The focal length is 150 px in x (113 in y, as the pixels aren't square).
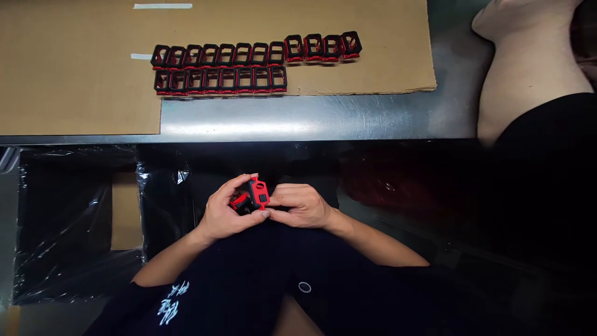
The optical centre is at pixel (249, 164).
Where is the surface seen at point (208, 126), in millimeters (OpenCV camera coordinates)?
(-83, -102, 296)

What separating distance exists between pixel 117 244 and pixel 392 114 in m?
1.14

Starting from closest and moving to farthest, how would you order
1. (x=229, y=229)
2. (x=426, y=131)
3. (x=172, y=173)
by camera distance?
1. (x=229, y=229)
2. (x=426, y=131)
3. (x=172, y=173)

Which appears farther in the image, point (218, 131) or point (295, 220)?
point (218, 131)

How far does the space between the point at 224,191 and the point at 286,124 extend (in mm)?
204

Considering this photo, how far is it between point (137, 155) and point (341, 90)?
526mm

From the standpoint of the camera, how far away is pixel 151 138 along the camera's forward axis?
0.29m

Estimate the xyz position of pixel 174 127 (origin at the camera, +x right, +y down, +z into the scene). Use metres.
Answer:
(-0.152, -0.101, 0.298)

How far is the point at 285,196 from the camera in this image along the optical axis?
211 mm

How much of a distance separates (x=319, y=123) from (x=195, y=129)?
245mm

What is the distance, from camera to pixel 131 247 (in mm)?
680

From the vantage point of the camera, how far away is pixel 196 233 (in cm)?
23.3

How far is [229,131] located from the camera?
29.3 cm

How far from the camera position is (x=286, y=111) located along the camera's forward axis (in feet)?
0.96

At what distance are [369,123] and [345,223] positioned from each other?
9.93 inches

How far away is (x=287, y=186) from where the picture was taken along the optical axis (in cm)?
24.1

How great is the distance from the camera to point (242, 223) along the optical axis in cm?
20.4

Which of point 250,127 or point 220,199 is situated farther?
point 250,127

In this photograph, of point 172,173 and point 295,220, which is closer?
point 295,220

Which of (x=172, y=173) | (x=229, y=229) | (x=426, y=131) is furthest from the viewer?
(x=172, y=173)

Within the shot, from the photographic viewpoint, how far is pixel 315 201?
0.20 metres

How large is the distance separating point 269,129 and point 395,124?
0.25 m

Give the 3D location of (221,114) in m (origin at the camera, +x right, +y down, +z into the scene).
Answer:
(-0.056, -0.133, 0.296)
